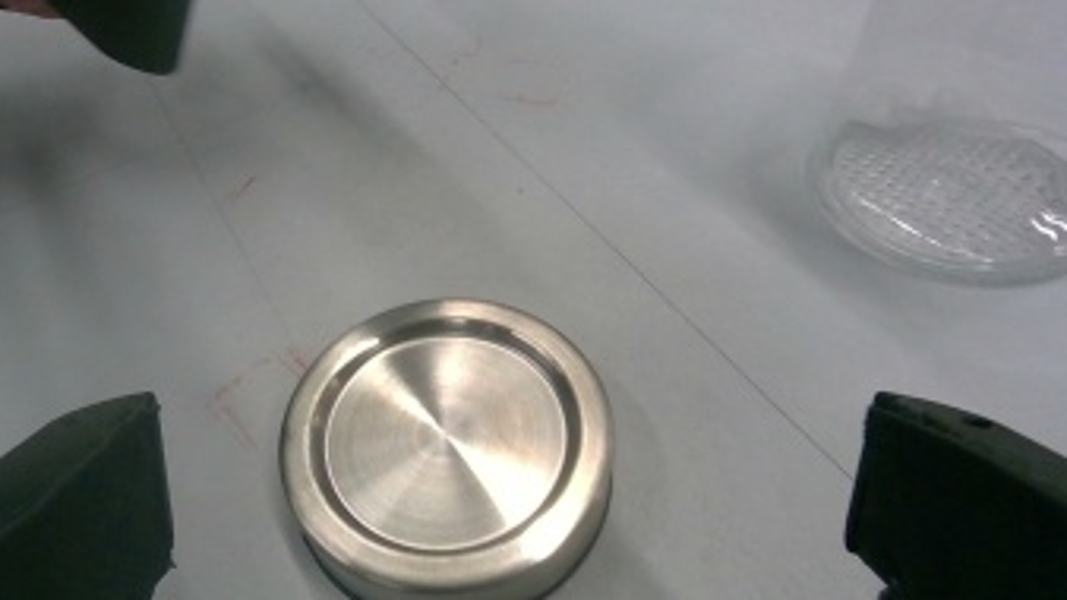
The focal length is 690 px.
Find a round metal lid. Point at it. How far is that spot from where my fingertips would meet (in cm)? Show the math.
Where the fingertips would meet: at (498, 415), depth: about 11.2 cm
Round metal lid: at (446, 427), depth: about 14.8 cm
Ahead = object depth - fingertip depth = 14.8 - 11.2 = 3.6 cm
Right of the fingertips: about -0.8 cm
Down from the fingertips: about 0.5 cm
Total distance = sqrt(ahead^2 + right^2 + down^2) = sqrt(3.6^2 + (-0.8)^2 + 0.5^2) = 3.7 cm
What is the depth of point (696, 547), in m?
0.15
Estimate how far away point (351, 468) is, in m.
0.14
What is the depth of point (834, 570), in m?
0.14
